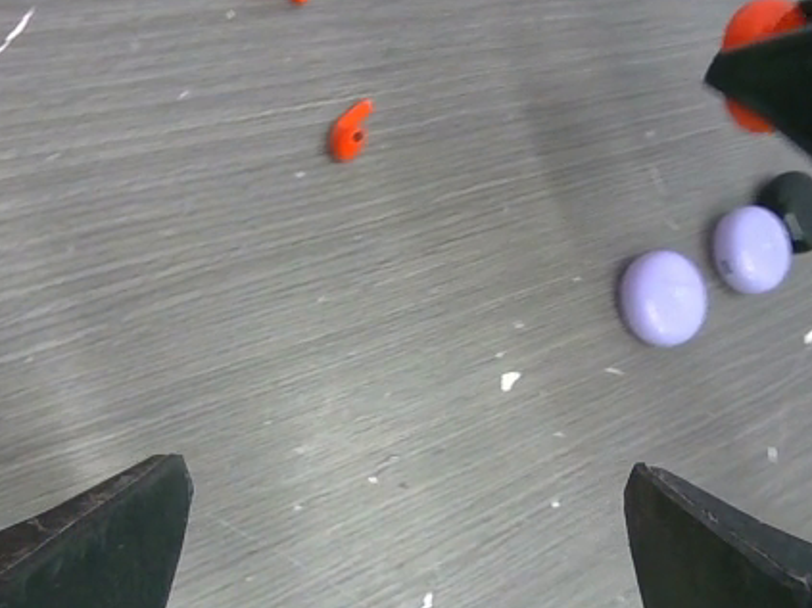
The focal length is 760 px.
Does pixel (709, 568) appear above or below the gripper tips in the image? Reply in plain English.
In the image, pixel (709, 568) is below the gripper tips.
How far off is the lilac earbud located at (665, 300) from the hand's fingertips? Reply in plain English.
The distance separating the lilac earbud located at (665, 300) from the fingertips is 26.6 cm.
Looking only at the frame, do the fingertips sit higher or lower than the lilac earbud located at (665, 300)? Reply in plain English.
The fingertips are lower in the frame.
